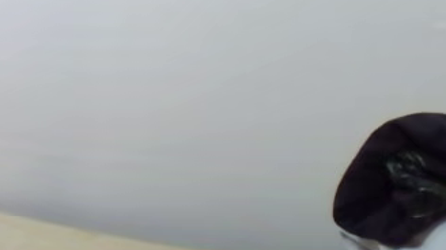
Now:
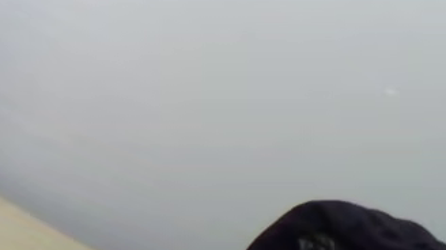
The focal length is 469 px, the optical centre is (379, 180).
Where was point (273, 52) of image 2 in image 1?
[311, 7]
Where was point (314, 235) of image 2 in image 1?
[400, 155]
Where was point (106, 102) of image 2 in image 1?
[164, 107]
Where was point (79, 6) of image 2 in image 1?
[108, 29]
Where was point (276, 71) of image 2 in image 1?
[320, 24]
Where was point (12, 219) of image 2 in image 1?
[104, 245]
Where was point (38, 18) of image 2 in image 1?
[72, 54]
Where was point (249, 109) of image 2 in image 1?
[305, 68]
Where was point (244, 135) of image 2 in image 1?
[307, 94]
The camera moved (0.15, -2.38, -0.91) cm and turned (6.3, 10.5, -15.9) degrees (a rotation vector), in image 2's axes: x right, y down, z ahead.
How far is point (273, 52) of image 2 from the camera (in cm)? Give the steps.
Same point in image 1: (311, 7)
Lens distortion: too large to triangulate
Estimated depth ≈ 57.5 cm
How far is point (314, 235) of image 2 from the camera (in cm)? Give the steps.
Same point in image 1: (400, 155)
Lens distortion: small
Corrected for the turn = (400, 155) rotated by (-6.3, -10.5, 15.9) degrees = (314, 201)
Shift in y = 201 - 235 = -34 px
Pixels from centre = 201 - 180 = 21 px
Depth = (focal length * move down - pixels from centre * move ahead) / shift = (469 * (-2.38) - 21 * (-0.91)) / (-34) = (-1116.22 - (-19.11)) / (-34) = -1097.11 / (-34) = 32.3 cm
